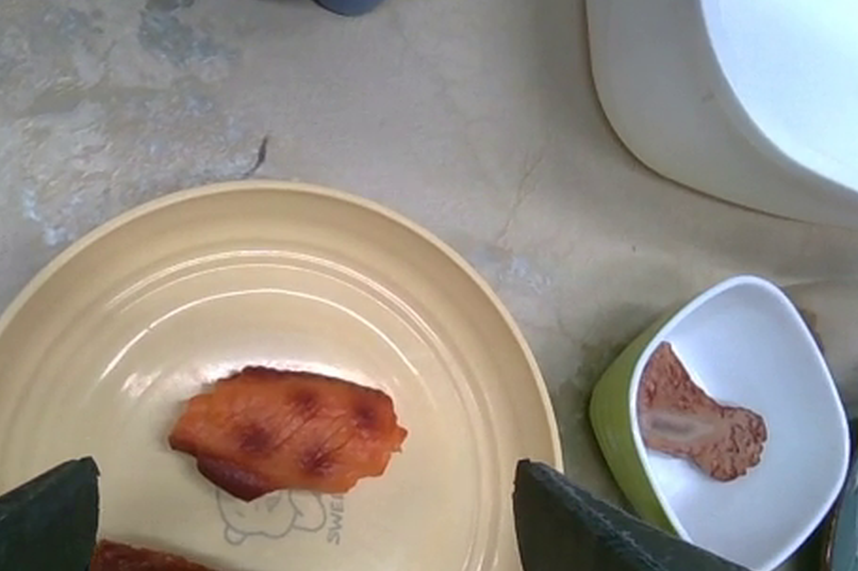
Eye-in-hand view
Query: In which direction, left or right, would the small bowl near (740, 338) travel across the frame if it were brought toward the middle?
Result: left
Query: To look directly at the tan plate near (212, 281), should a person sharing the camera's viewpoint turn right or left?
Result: left
